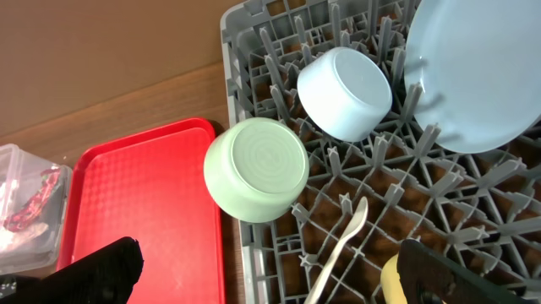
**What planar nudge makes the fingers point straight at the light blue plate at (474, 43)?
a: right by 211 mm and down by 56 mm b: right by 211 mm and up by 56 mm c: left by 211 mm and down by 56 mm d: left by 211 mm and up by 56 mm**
b

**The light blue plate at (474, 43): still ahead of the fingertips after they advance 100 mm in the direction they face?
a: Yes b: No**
a

